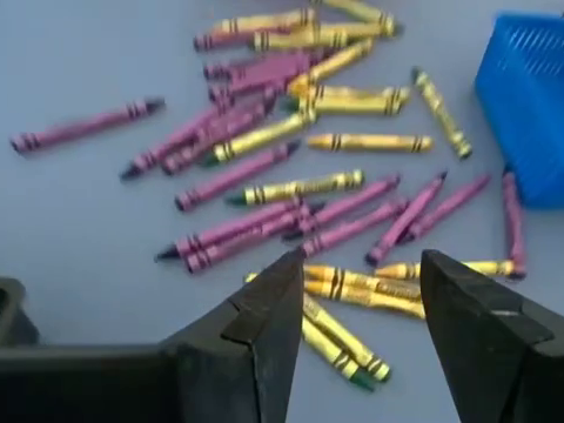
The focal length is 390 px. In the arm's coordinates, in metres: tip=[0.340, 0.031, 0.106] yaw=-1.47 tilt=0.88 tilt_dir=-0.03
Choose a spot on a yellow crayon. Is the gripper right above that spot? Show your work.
Yellow crayon: pixel (330, 141)
Going straight down, the gripper lands at: (311, 345)
Error right in the picture ≈ 0.011 m
Error up in the picture ≈ 0.135 m
Picture right, in the arm's axes = (cos(yaw), sin(yaw)) = (cos(-1.47), sin(-1.47)) = (0.101, -0.995)
Picture up, in the arm's axes = (-sin(yaw), cos(yaw)) = (0.995, 0.101)
Move = error right × picture right + error up × picture up = 0.011 × (0.101, -0.995) + 0.135 × (0.995, 0.101) = (0.135, 0.003) m
Target = tip + move = (0.340, 0.031) + (0.135, 0.003) = (0.475, 0.034) m
Distance to move = √(0.135² + 0.003²) = 0.135 m
Lined up (within 0.02 m)? 0.135 ≥ 0.02, so no
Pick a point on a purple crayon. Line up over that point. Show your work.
Purple crayon: pixel (29, 141)
Going straight down, the gripper lands at: (311, 345)
Error right in the picture ≈ -0.175 m
Error up in the picture ≈ 0.110 m
Picture right, in the arm's axes = (cos(yaw), sin(yaw)) = (cos(-1.47), sin(-1.47)) = (0.101, -0.995)
Picture up, in the arm's axes = (-sin(yaw), cos(yaw)) = (0.995, 0.101)
Move = error right × picture right + error up × picture up = -0.175 × (0.101, -0.995) + 0.110 × (0.995, 0.101) = (0.092, 0.185) m
Target = tip + move = (0.340, 0.031) + (0.092, 0.185) = (0.432, 0.216) m
Distance to move = √(0.092² + 0.185²) = 0.207 m
Lined up to begin with (within 0.02 m)? 0.207 ≥ 0.02, so no
